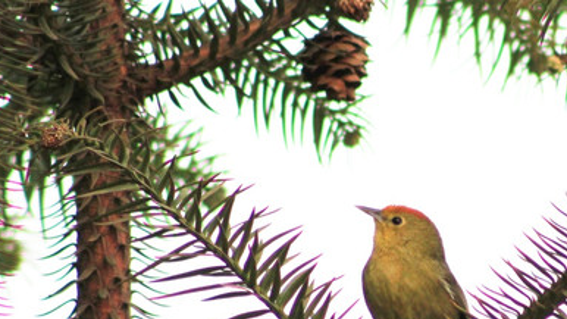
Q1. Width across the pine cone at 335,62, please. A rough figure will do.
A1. 3 centimetres

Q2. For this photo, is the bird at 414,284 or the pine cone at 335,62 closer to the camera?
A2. the pine cone

